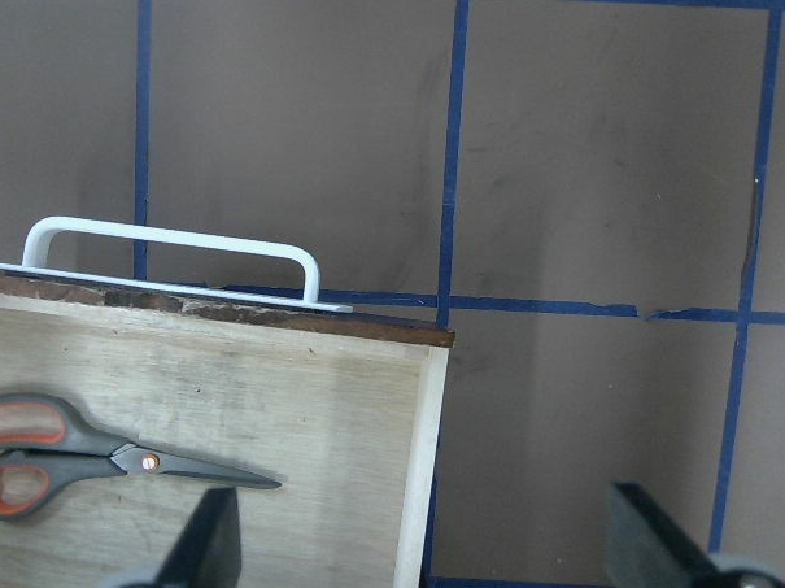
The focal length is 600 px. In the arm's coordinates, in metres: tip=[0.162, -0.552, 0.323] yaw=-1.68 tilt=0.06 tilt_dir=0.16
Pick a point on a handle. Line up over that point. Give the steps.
Handle: pixel (13, 419)
Going straight down, the gripper lands at: (401, 356)
Gap right in the picture ≈ -0.243 m
Gap up in the picture ≈ -0.035 m
Picture right, in the arm's axes = (cos(yaw), sin(yaw)) = (cos(-1.68), sin(-1.68)) = (-0.109, -0.994)
Picture up, in the arm's axes = (-sin(yaw), cos(yaw)) = (0.994, -0.109)
Move = gap right × picture right + gap up × picture up = -0.243 × (-0.109, -0.994) + (-0.035) × (0.994, -0.109) = (-0.008, 0.245) m
Goal = tip + move = (0.162, -0.552) + (-0.008, 0.245) = (0.154, -0.307) m
Length of the move = √((-0.008)² + 0.245²) = 0.245 m
Lined up before moving (within 0.02 m)? 0.245 ≥ 0.02, so no
